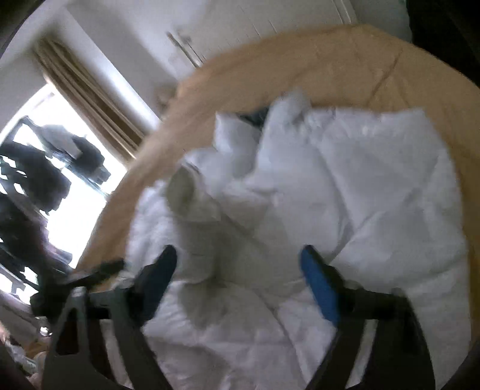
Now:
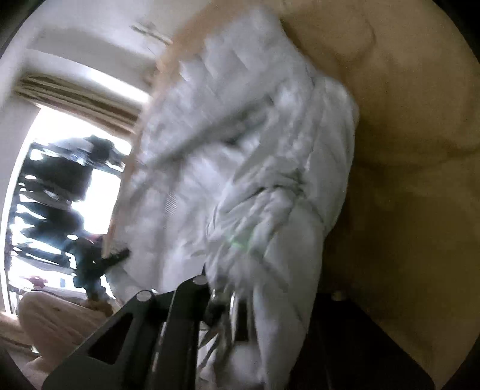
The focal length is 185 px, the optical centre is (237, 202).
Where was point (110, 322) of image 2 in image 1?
on the gripper
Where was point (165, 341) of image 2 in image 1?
on the gripper
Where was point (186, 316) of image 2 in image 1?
on the gripper
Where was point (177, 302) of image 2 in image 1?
on the gripper
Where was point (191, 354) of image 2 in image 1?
on the gripper
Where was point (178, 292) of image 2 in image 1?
on the gripper
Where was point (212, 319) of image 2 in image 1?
on the gripper
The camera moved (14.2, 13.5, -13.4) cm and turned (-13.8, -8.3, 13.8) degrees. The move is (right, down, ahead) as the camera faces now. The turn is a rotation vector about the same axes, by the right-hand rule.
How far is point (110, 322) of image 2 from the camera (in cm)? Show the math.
Same point in image 1: it moves with the camera, so can't triangulate
Depth by eye ~ 4.7 cm
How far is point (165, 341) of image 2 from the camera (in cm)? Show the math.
Same point in image 1: it moves with the camera, so can't triangulate
Depth by eye ~ 4.5 cm
